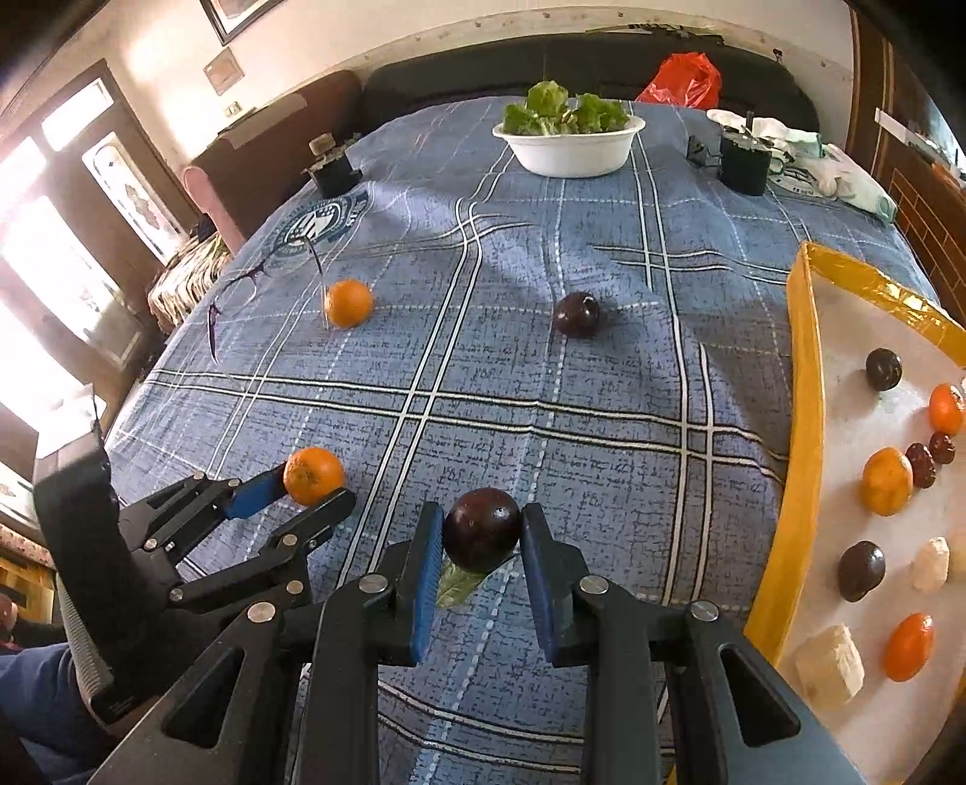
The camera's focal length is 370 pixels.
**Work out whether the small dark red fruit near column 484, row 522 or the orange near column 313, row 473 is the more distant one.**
The orange

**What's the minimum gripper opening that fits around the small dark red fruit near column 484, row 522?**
Approx. 0.02 m

